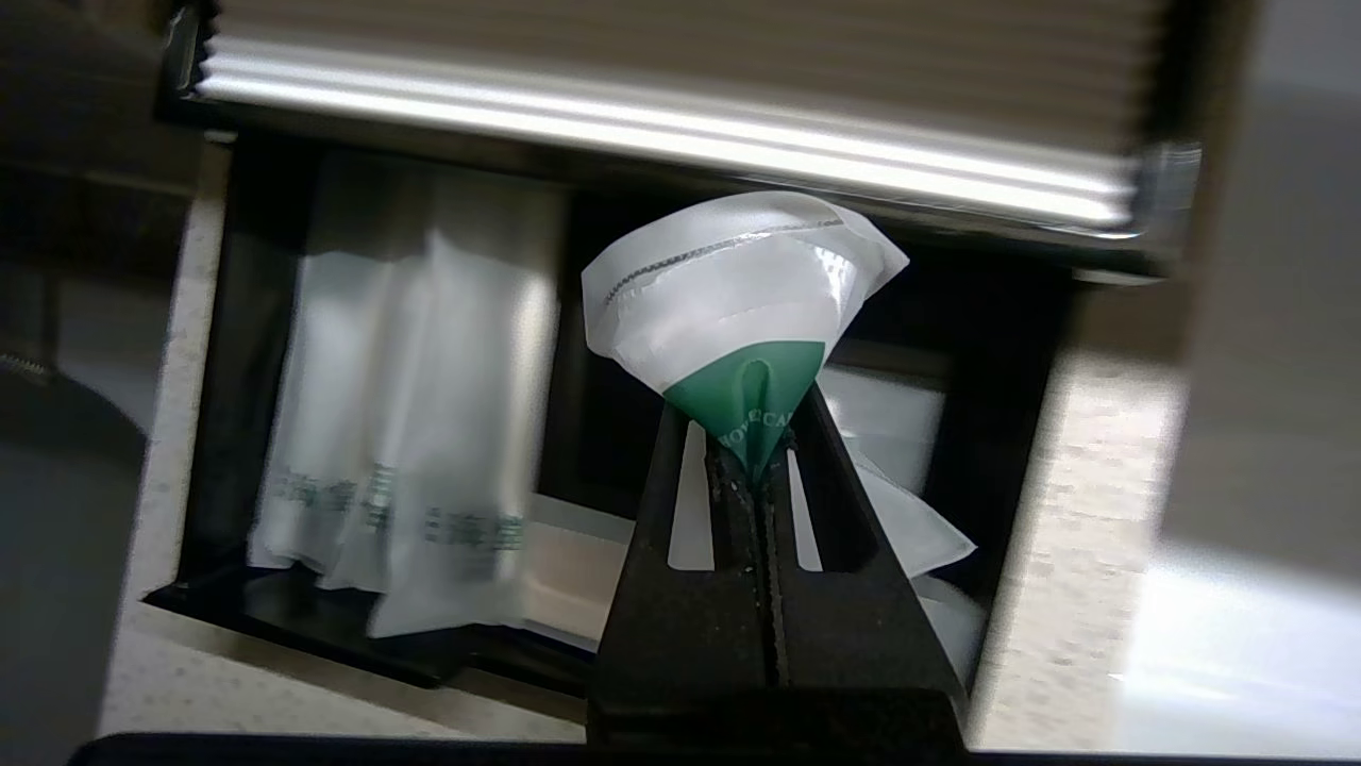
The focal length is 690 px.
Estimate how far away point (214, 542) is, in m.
0.19
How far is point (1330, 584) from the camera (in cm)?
29.8
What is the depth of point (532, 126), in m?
0.14
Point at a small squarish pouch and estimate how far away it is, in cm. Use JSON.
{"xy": [734, 293], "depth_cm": 11.3}
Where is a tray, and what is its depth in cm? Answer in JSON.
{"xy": [278, 611], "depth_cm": 17.9}
